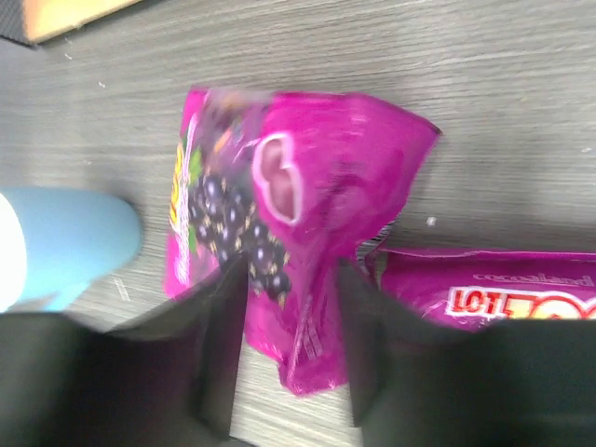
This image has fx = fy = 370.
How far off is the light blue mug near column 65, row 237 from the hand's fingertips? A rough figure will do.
Approx. 19 centimetres
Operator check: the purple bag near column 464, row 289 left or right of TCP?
Right
